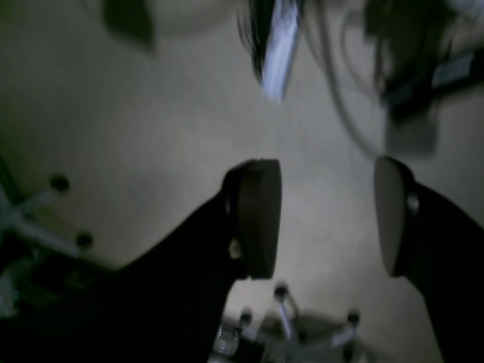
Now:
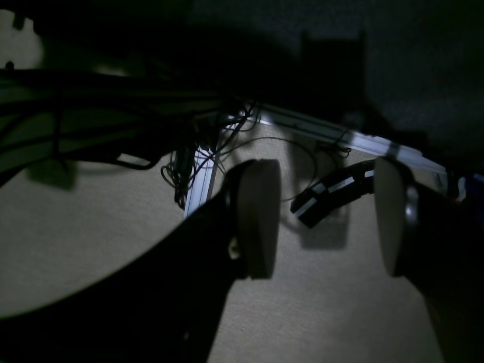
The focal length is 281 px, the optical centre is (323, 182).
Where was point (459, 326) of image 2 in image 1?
on the gripper
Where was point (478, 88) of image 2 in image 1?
out of view
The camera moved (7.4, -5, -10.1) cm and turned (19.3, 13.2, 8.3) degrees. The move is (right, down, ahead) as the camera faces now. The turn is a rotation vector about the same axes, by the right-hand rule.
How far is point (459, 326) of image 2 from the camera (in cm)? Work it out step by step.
Same point in image 1: it moves with the camera, so can't triangulate
Estimated depth ~ 6.4 cm
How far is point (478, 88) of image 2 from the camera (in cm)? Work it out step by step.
Same point in image 1: out of view, so can't triangulate
Estimated depth ~ 17.9 cm
